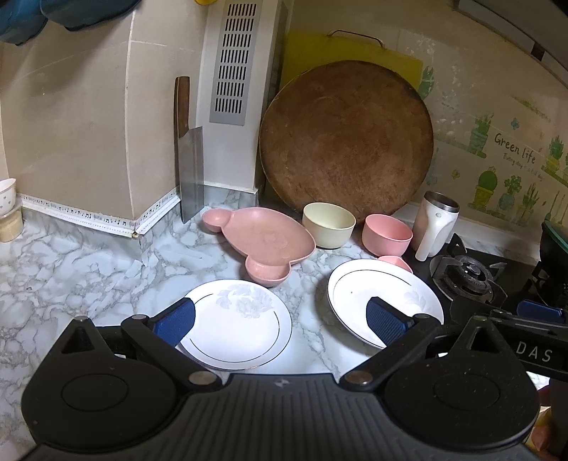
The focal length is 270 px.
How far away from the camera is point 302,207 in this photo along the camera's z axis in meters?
0.598

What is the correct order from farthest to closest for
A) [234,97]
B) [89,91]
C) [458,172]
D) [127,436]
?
[458,172] > [234,97] > [89,91] > [127,436]

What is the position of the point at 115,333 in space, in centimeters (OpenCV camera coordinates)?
(-6.4, 3.8, 8.3)

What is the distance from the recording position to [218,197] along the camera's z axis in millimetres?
606

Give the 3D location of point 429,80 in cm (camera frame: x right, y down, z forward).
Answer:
(38.0, -39.5, 51.2)

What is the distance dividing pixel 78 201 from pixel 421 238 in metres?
0.697

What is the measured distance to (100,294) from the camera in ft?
1.101

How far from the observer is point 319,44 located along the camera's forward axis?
19.23 inches

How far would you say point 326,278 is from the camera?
1.504ft

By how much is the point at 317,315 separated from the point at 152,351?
1.100 ft

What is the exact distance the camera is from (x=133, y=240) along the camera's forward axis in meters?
0.391

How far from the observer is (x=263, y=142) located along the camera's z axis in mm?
516

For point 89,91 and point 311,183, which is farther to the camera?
point 311,183

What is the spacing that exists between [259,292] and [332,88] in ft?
1.293

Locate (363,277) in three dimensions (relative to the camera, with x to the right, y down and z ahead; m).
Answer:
(0.146, 0.074, 0.447)

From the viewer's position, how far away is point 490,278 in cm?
43.7

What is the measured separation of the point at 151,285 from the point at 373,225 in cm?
47.0

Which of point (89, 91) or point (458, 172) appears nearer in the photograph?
point (89, 91)

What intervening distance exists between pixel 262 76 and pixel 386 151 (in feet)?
0.978

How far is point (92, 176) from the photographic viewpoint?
356 millimetres

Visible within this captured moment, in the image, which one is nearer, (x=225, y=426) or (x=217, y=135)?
(x=225, y=426)

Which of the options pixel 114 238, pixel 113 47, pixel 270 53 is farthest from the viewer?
pixel 270 53

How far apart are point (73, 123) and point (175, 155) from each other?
0.216 metres
